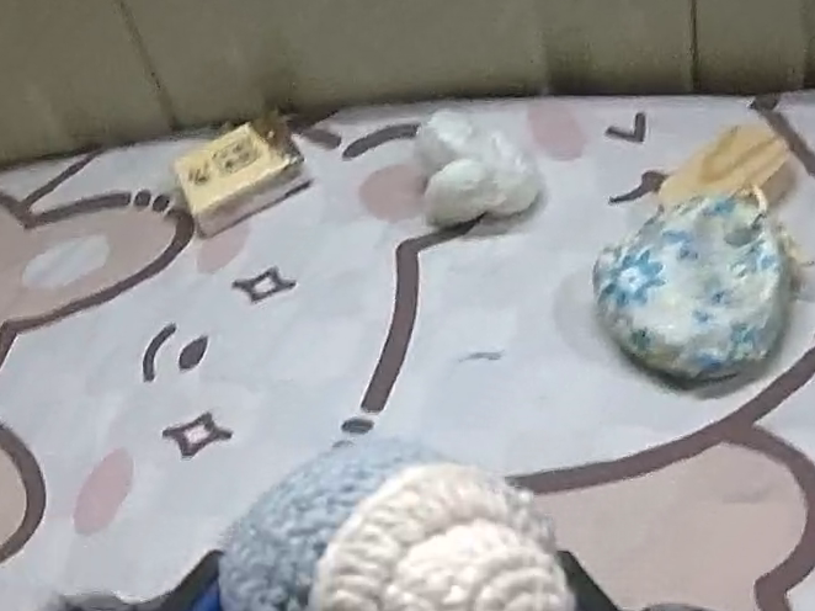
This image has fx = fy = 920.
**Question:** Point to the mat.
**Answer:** (x=499, y=377)

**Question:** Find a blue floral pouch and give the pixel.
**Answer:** (x=698, y=293)

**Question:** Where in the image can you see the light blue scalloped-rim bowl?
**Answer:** The camera can't see the light blue scalloped-rim bowl from here.

